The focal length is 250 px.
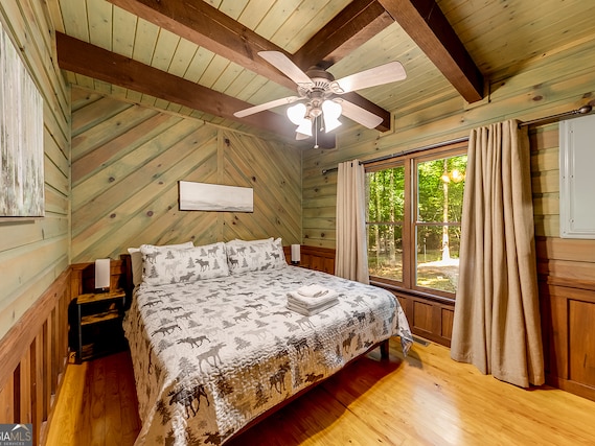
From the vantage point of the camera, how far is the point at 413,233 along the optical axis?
283cm

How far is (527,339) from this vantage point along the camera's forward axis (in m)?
1.93

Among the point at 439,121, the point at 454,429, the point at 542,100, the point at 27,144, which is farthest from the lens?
the point at 439,121

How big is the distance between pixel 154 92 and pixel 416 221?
9.58 feet

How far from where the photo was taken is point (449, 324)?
2487mm

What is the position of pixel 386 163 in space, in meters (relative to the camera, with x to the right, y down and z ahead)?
(1.10, -0.73, 3.06)

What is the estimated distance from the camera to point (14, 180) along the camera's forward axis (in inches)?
37.2

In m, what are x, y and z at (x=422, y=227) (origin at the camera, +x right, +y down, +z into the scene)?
(1.42, 0.05, 2.81)

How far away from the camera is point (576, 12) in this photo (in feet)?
5.08

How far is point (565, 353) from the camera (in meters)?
1.88

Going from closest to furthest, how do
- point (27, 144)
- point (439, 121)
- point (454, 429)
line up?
point (27, 144), point (454, 429), point (439, 121)

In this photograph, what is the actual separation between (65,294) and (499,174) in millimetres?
3770

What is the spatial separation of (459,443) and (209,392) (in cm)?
147

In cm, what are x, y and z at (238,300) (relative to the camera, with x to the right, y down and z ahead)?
(-46, 61, 198)

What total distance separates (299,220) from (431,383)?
2771mm

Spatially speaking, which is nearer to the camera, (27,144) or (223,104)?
(27,144)

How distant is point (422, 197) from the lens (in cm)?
283

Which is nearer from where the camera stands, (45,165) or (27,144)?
(27,144)

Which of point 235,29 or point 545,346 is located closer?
point 235,29

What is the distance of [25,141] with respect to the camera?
109cm

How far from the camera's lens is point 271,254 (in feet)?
10.4

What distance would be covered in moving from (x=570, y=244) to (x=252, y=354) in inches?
94.4

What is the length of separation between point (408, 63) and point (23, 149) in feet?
8.23
